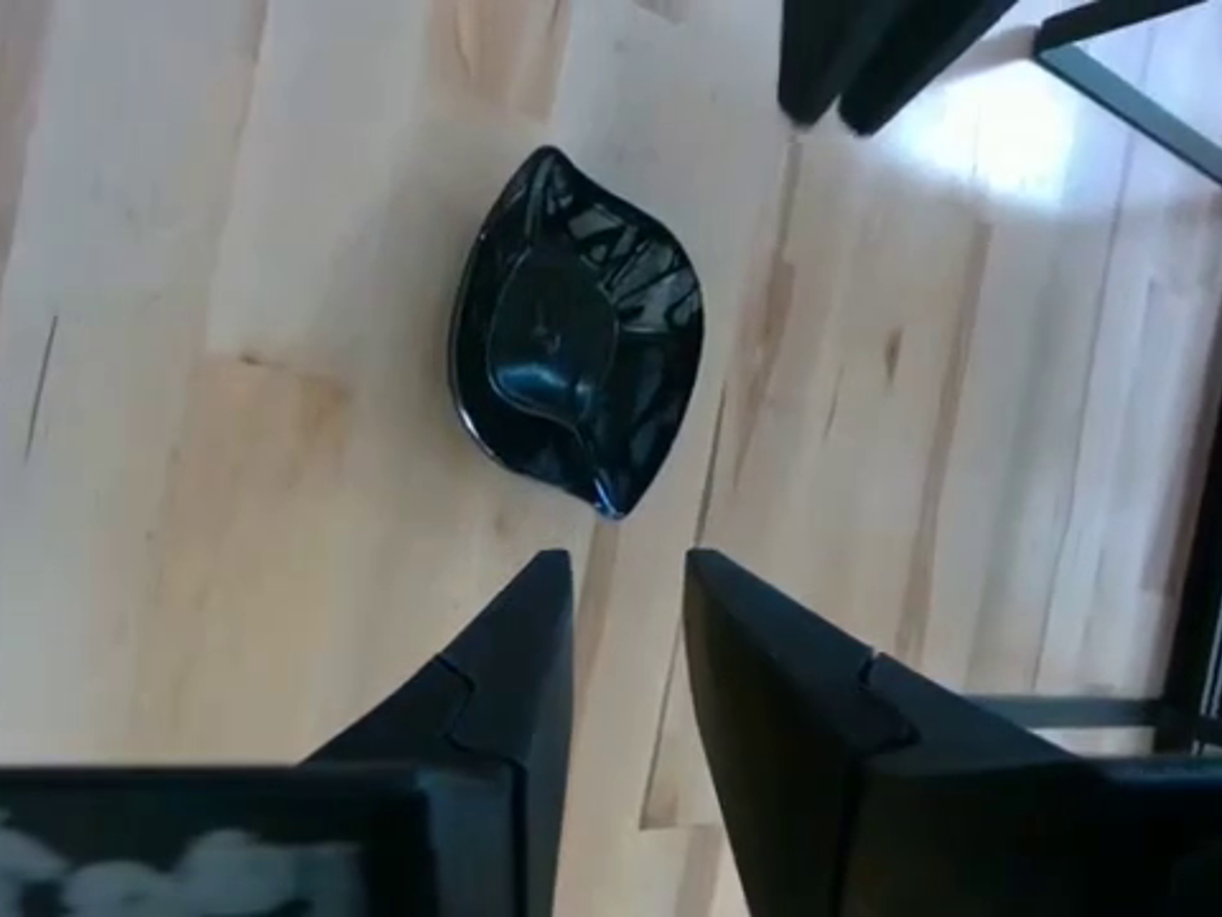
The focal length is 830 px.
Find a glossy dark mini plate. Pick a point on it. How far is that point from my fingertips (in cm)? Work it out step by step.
Where the fingertips would meet: at (647, 596), depth ≈ 10.9 cm
Glossy dark mini plate: at (576, 345), depth ≈ 25.0 cm
Forward = object depth − fingertip depth = 25.0 − 10.9 = 14.1 cm
Right of the fingertips ≈ -0.8 cm
Down from the fingertips ≈ -5.1 cm
Straight-line distance = √(forward² + right² + down²) = √(14.1² + (-0.8)² + (-5.1)²) = 15.0 cm
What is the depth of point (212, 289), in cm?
21.9
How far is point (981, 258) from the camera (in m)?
0.364
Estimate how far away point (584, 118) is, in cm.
26.5
